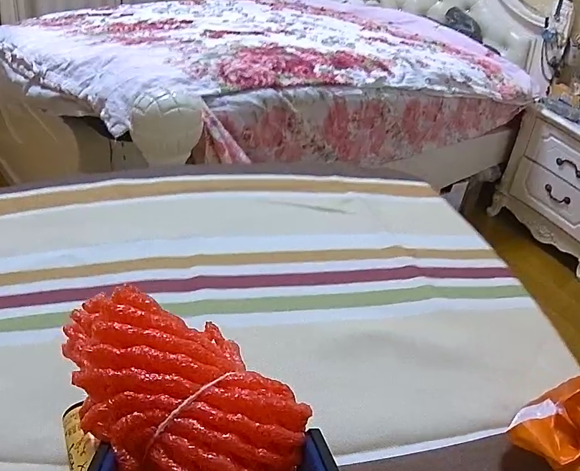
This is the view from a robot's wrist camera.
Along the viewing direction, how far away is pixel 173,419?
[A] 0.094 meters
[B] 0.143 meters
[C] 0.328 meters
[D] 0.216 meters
A

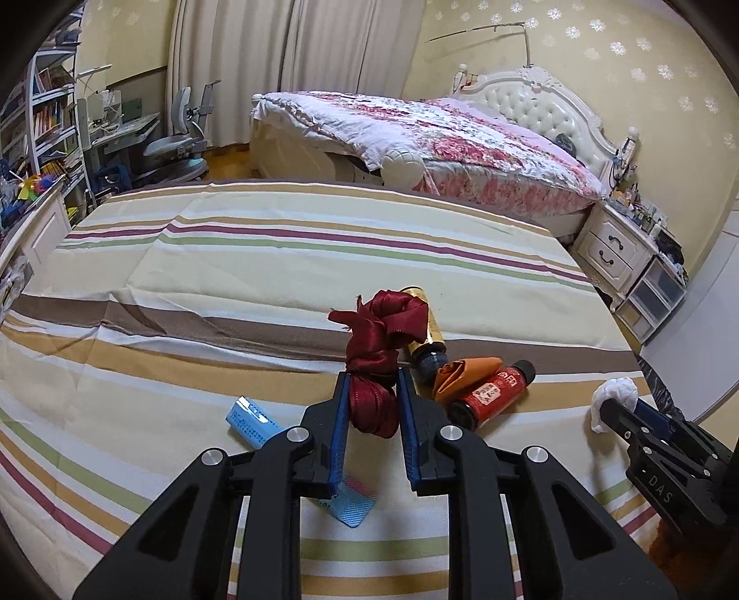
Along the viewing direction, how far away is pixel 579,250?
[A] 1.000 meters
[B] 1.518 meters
B

